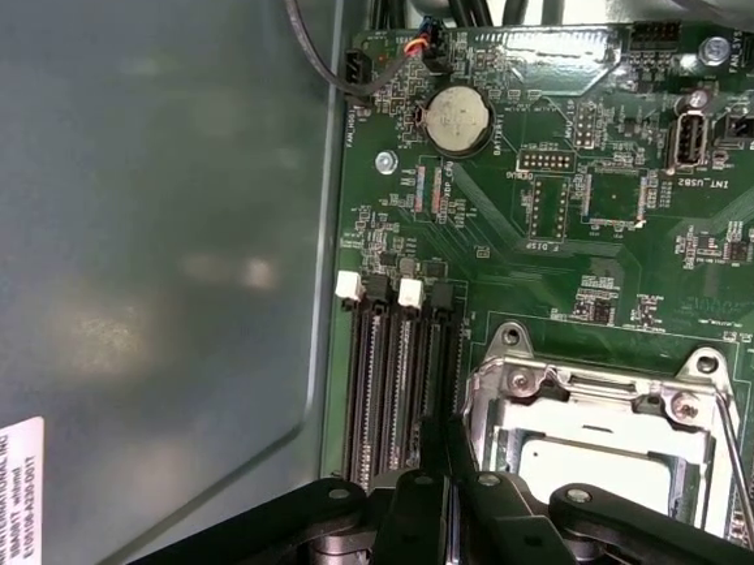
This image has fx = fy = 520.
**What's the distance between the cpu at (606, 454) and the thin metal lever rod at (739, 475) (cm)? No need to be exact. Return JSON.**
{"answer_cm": 4}

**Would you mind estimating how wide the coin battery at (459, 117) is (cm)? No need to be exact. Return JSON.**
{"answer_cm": 2}

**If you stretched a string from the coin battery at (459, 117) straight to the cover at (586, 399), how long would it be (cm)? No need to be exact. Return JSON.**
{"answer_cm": 9}

